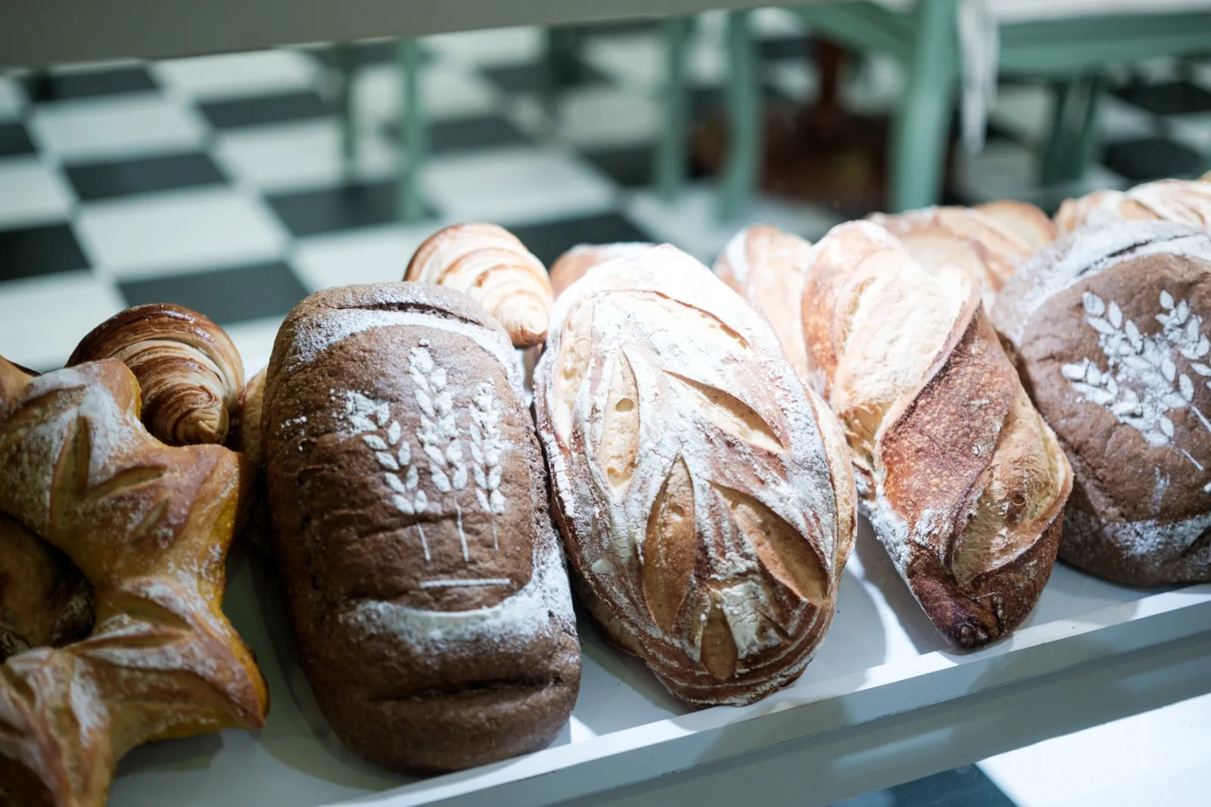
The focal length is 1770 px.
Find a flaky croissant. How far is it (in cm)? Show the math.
Pixel: (172, 369)
Opposite edges: (112, 316), (228, 419)
Size in the image = sqrt((228 - 112)^2 + (419 - 316)^2) = 155 px
True size ≈ 7.4 cm
Distance = focal length * true size / size in the image = 1770 * 7.4 / 155 = 84.5 cm
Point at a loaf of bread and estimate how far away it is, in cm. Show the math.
Pixel: (417, 530)
Opposite edges: (362, 286), (468, 766)
Size in the image = sqrt((468 - 362)^2 + (766 - 286)^2) = 492 px
True size ≈ 21.6 cm
Distance = focal length * true size / size in the image = 1770 * 21.6 / 492 = 77.7 cm
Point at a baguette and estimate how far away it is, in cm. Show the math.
Pixel: (934, 433)
Opposite edges: (851, 225), (1014, 625)
Size in the image = sqrt((1014 - 851)^2 + (625 - 225)^2) = 432 px
True size ≈ 21.0 cm
Distance = focal length * true size / size in the image = 1770 * 21.0 / 432 = 86.0 cm
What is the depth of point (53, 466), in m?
0.763
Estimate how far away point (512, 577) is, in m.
0.781
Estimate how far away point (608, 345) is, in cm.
82.8
